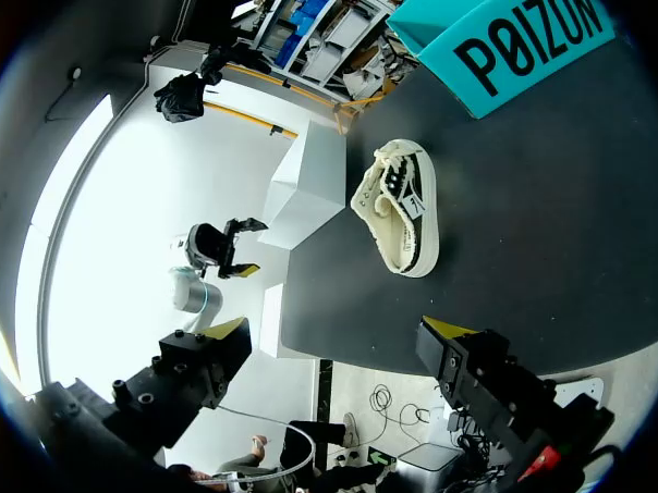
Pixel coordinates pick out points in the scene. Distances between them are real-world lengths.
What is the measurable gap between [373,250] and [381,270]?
0.170 feet

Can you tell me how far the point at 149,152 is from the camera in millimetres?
1371

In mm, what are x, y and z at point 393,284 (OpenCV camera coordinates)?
(110, 65, 378)

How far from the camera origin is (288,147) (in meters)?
2.003

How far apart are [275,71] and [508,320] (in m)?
2.591

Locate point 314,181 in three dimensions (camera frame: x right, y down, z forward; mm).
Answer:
(-38, -166, 567)

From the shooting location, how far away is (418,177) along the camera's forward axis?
1.077ft

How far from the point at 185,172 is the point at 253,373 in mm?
1630

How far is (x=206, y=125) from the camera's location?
65.44 inches

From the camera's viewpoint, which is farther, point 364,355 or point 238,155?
point 238,155

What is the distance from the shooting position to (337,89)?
2.197 m

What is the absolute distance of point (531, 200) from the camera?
191 millimetres

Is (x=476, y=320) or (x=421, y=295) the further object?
(x=421, y=295)

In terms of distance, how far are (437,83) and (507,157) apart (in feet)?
0.894

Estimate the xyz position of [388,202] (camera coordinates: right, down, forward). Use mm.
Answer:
(93, -68, 347)

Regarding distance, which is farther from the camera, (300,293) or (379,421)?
(379,421)

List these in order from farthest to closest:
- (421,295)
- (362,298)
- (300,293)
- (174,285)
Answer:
(300,293) > (174,285) > (362,298) > (421,295)

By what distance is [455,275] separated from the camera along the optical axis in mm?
275

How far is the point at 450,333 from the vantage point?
8.4 cm

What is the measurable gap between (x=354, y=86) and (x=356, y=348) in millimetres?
2590

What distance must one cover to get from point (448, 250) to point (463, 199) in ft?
0.259

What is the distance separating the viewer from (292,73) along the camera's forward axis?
6.156 feet

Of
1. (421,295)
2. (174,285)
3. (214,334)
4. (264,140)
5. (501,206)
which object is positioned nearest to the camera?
(214,334)
